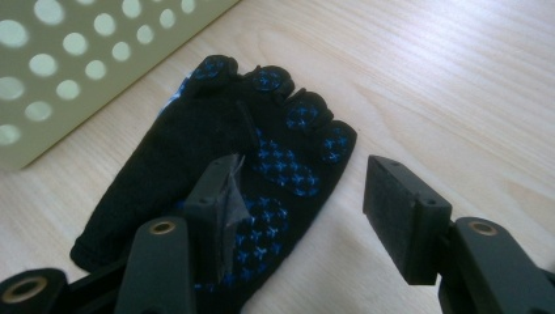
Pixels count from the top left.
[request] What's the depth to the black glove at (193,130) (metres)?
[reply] Roughly 0.100 m from the viewpoint.
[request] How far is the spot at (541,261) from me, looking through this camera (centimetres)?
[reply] It's 11.8 cm away.
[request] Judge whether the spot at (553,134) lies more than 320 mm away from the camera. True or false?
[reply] false
